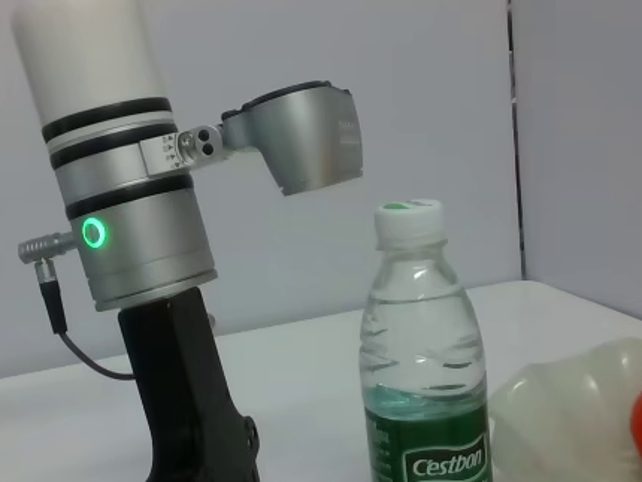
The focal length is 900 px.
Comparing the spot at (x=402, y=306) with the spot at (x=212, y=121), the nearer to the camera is the spot at (x=402, y=306).
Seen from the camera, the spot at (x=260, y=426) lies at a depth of 25.4 in.
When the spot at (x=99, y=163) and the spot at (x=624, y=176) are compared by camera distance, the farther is the spot at (x=624, y=176).
